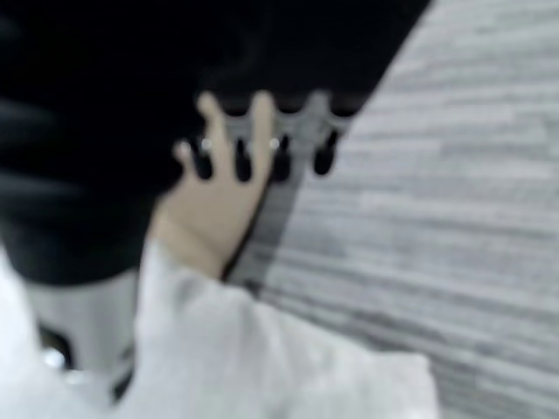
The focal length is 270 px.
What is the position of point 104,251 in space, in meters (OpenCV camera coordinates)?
(-0.042, 0.008, 0.072)

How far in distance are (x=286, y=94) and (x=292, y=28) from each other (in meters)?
0.02

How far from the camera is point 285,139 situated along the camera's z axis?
14.7 centimetres

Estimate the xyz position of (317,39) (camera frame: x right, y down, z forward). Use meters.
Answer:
(0.012, -0.043, 0.065)

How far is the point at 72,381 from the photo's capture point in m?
0.10

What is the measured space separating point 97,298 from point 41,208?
3.0 centimetres

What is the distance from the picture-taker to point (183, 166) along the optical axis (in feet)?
0.25

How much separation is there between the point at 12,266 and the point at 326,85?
9.6cm

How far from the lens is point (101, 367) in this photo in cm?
10.4

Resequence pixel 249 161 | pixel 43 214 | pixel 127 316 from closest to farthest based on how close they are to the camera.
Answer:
pixel 43 214
pixel 127 316
pixel 249 161

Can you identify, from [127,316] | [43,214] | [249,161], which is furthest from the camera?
[249,161]

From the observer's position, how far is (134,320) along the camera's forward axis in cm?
10.4

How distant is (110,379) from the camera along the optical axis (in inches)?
4.43

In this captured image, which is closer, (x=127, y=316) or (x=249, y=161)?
(x=127, y=316)

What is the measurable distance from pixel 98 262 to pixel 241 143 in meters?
0.10

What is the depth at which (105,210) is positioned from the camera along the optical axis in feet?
0.22

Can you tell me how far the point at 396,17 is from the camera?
0.07 meters

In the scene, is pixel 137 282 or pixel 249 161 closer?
pixel 137 282

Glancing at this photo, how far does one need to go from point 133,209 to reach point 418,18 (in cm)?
8.5

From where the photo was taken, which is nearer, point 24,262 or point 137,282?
point 24,262

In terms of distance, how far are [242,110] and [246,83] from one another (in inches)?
2.23

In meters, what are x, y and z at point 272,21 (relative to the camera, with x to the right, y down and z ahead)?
(0.001, -0.043, 0.060)

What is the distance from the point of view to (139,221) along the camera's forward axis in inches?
2.88
